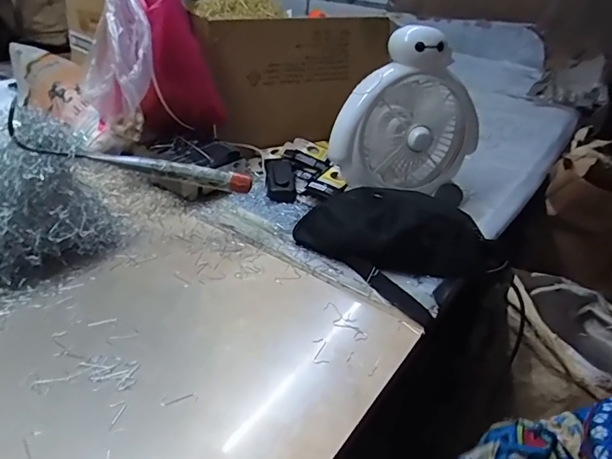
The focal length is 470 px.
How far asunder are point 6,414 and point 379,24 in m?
0.803

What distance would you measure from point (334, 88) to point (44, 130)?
0.535m

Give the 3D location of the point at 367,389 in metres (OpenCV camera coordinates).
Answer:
(0.065, 0.169, 0.494)

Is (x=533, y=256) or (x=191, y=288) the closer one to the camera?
(x=191, y=288)

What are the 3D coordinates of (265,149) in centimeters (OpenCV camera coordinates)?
(-7.9, -15.8, 92.4)

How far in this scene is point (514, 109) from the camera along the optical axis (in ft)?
4.072

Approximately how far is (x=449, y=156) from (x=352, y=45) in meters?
0.281

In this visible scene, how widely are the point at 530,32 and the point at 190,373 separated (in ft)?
4.926

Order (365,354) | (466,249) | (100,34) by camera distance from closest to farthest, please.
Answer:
(365,354)
(466,249)
(100,34)

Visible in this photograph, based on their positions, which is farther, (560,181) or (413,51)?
(560,181)

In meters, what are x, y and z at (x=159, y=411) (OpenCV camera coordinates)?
(-0.143, 0.178, 0.457)

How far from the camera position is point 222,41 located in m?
0.783

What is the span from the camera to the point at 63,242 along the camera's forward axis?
60.4cm

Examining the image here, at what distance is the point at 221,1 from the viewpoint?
1177mm

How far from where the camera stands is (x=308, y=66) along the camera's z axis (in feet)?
2.906

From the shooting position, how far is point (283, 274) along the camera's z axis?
0.636 metres

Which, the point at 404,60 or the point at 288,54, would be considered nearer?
the point at 404,60

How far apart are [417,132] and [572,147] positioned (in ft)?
2.094

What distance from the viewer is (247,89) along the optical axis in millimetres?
870

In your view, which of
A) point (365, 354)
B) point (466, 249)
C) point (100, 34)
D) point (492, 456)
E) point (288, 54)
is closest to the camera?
point (492, 456)

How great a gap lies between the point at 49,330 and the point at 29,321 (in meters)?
0.033

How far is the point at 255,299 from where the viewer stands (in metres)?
0.593

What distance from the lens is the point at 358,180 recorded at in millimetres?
762
